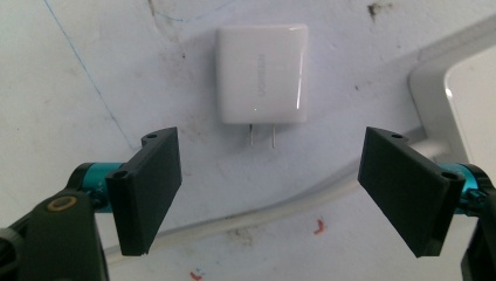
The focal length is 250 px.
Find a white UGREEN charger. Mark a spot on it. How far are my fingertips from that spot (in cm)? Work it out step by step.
Where the fingertips would meet: at (271, 154), depth ≈ 11.2 cm
White UGREEN charger: at (261, 50), depth ≈ 12.1 cm
Forward = object depth - fingertip depth = 12.1 - 11.2 = 0.9 cm
Right of the fingertips ≈ -0.4 cm
Down from the fingertips ≈ -4.9 cm
Total distance = √(forward² + right² + down²) = √(0.9² + (-0.4)² + (-4.9)²) = 5.0 cm
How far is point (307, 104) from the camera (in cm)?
15.2
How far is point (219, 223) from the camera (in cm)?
17.2
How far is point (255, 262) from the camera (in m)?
0.176
